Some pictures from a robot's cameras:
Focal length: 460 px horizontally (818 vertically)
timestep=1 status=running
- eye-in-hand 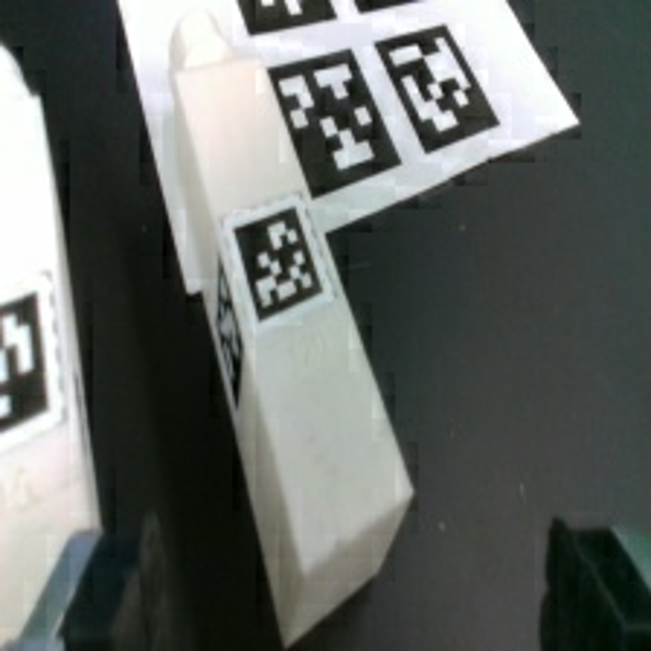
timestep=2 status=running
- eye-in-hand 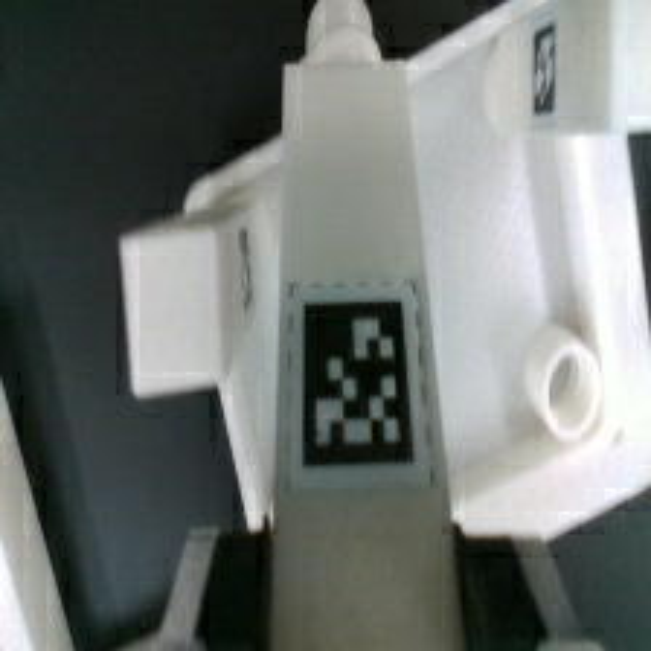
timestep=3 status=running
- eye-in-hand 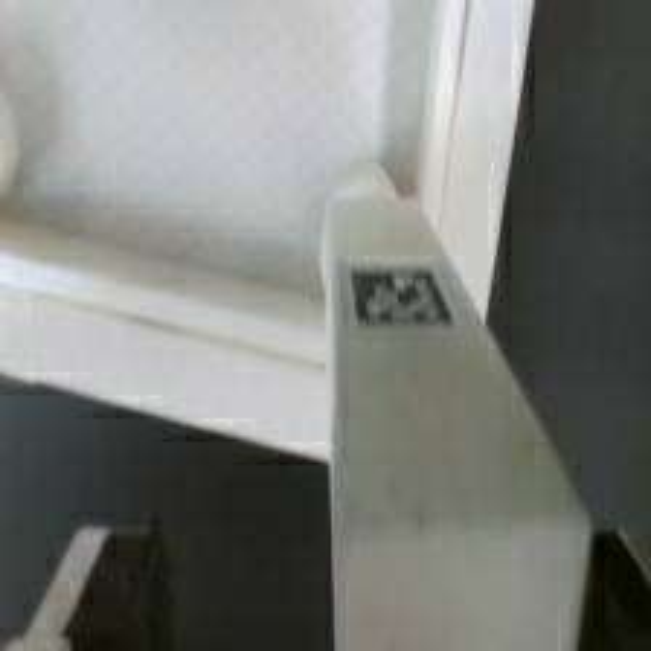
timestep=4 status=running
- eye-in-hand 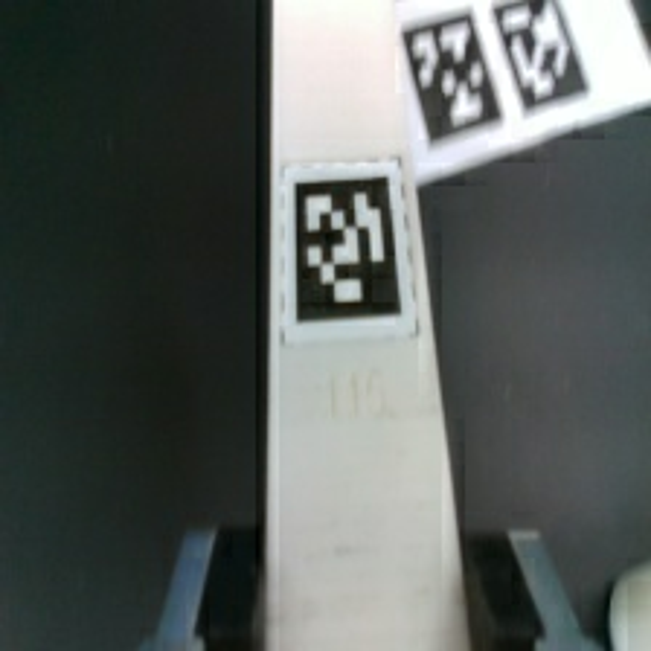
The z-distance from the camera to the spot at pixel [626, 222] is 10 inches.
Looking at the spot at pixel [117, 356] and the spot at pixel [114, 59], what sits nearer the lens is the spot at pixel [117, 356].
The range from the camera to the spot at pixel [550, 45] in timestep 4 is 11 inches.
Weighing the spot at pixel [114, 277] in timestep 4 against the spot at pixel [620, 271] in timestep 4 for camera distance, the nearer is the spot at pixel [114, 277] in timestep 4.
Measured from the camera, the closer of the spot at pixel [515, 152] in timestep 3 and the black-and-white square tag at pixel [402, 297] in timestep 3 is the black-and-white square tag at pixel [402, 297] in timestep 3.
